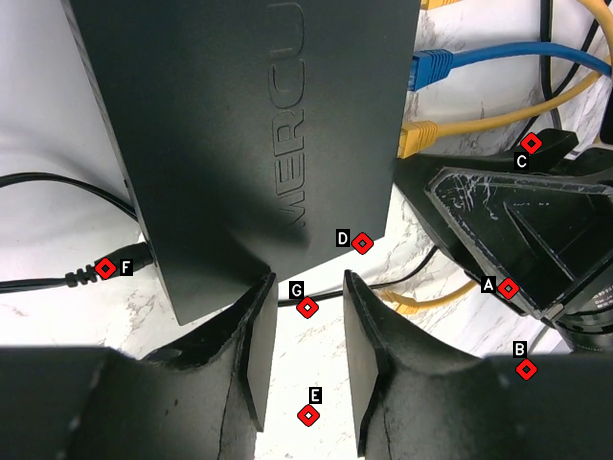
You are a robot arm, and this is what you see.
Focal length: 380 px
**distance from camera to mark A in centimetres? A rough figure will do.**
18 centimeters

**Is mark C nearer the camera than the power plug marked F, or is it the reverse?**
The power plug marked F

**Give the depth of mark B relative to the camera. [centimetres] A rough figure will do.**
3 centimeters

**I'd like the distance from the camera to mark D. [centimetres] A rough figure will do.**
17 centimeters

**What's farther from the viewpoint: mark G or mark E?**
Mark E

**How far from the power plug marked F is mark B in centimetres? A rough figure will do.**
12 centimeters

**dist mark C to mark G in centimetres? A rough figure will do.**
16 centimeters

